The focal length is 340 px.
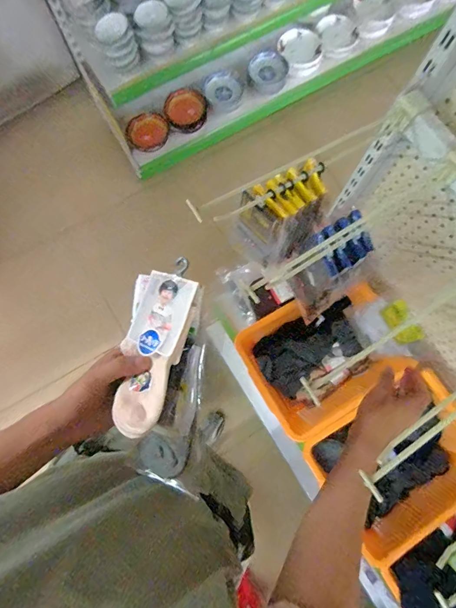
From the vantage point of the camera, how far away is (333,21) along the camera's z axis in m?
1.55

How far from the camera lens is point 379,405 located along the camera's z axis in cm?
81.6

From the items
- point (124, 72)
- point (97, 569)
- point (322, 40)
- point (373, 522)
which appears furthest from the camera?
point (322, 40)

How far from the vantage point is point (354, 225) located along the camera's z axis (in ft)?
1.37

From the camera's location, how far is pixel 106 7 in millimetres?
1048

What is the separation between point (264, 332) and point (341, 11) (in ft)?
5.31

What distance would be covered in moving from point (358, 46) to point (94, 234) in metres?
1.53

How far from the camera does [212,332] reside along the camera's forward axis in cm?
111.7

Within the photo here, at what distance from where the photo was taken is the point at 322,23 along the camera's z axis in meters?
1.55

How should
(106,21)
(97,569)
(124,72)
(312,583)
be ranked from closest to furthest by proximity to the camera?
(97,569) → (312,583) → (106,21) → (124,72)

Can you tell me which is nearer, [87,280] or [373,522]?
[373,522]

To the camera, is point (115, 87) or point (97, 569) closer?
point (97, 569)

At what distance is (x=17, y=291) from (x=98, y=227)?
1.678 ft

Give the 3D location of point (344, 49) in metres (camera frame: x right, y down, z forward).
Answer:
(0.530, -1.160, 1.543)

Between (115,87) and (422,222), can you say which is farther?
(115,87)

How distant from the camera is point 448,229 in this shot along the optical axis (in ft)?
2.04

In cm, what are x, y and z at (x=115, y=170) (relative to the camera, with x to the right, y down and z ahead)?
(-55.5, -65.8, 166.7)

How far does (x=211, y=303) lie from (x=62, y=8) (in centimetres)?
122.1

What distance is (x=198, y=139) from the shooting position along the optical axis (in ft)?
4.94

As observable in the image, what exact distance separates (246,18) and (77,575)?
1.57 metres

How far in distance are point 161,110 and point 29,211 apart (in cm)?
74.8

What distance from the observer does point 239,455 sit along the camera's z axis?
131.1 cm

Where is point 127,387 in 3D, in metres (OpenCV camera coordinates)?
(-0.102, 0.085, 0.344)
